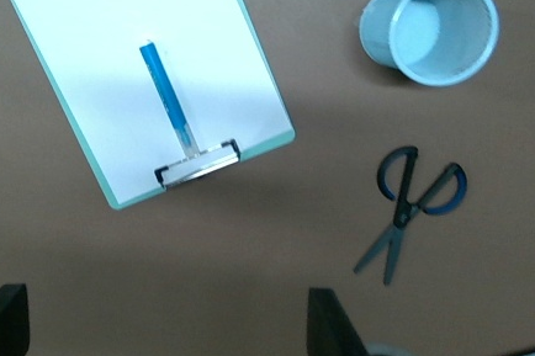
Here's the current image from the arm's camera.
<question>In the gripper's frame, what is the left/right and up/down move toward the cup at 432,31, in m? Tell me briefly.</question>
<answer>You'd move 0.245 m to the right and 0.119 m up.</answer>
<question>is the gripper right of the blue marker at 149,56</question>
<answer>yes</answer>
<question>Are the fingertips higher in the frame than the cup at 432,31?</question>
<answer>No.</answer>
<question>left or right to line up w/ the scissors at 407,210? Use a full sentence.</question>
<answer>In this image, the scissors at 407,210 sits on the gripper's right.</answer>
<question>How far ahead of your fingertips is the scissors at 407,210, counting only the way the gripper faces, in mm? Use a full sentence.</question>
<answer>To be level with the scissors at 407,210, the gripper must still advance 350 mm.</answer>
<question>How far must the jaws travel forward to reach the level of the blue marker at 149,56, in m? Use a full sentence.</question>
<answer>Ignoring sideways offset, the blue marker at 149,56 is ahead of the fingertips along the tool axis by 0.340 m.</answer>
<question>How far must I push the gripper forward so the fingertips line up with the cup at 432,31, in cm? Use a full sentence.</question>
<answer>Along the gripper's pointing direction, the cup at 432,31 lies ahead of the fingertips by 33.0 cm.</answer>
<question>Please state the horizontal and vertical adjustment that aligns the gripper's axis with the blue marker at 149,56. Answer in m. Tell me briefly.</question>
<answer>Go 0.042 m to the left and 0.094 m up.</answer>
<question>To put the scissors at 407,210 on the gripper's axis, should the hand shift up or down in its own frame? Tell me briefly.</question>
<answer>Move the gripper down.</answer>
